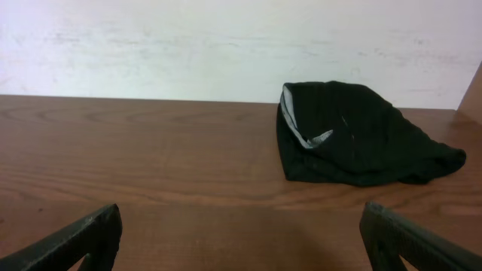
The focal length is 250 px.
Estimate the distance from the fingertips to the black fabric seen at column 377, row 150. Use millimeters.
Answer:
374mm.
